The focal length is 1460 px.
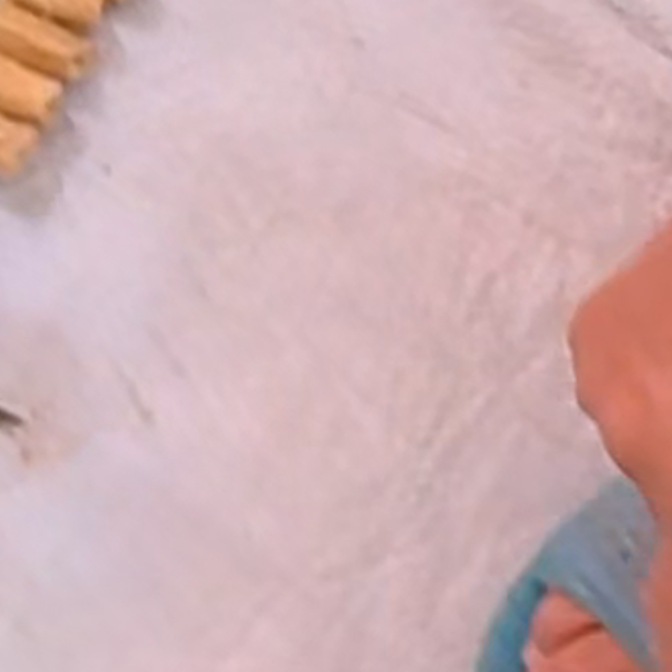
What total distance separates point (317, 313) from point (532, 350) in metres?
0.071

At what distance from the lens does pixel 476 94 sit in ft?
1.680

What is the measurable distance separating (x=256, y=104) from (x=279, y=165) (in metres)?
0.025

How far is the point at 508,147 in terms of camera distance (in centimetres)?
50.7

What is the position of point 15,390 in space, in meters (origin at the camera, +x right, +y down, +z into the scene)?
(-0.104, 0.018, 0.470)

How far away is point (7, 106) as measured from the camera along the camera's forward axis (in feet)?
1.599

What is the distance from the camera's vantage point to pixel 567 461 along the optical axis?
0.475 m

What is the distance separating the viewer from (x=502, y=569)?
18.13 inches

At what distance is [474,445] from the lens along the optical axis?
471 millimetres

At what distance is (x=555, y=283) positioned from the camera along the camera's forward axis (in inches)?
19.33

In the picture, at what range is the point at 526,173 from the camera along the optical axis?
0.505 m

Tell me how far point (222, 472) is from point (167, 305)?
2.35 inches

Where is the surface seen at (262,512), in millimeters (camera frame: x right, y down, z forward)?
(-23, 55, 458)

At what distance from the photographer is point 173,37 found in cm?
51.6

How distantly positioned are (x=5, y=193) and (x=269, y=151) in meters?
0.092

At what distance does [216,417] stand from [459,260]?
0.321 ft

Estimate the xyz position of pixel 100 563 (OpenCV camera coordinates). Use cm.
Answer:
(-7.2, 7.0, 45.0)

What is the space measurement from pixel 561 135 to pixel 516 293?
62 mm

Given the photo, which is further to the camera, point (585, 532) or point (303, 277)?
point (303, 277)
